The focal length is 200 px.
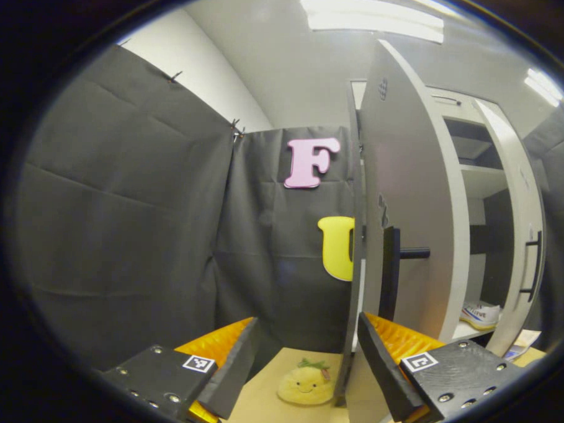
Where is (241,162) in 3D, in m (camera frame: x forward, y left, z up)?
(1.136, 0.245, 0.327)

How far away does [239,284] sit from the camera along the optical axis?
3.007 feet

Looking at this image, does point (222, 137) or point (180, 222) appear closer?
point (180, 222)

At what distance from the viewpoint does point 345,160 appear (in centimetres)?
100.5

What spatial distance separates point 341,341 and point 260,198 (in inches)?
37.00

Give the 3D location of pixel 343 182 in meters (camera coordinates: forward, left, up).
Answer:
(0.976, -0.312, 0.172)

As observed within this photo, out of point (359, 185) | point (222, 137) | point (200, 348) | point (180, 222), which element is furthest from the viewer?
point (222, 137)

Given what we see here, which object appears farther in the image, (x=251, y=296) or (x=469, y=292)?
(x=251, y=296)

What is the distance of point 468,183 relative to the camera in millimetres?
392

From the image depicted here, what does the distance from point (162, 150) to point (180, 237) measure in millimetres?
423

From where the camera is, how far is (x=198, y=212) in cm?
88.7

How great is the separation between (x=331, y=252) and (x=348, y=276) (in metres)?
0.150

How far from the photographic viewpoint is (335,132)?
1.085 metres

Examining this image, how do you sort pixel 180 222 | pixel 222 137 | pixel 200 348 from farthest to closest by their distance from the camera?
pixel 222 137
pixel 180 222
pixel 200 348

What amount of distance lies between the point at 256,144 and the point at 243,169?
0.668ft

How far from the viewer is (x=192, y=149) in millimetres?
860

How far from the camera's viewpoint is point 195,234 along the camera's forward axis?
33.60 inches

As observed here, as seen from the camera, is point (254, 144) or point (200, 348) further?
point (254, 144)

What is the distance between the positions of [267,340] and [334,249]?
0.659 meters

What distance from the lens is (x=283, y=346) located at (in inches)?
32.34

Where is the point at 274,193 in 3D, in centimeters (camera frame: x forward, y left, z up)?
(104.2, 4.1, 10.9)

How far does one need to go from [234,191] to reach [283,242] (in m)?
0.419

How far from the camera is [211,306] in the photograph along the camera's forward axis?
841mm
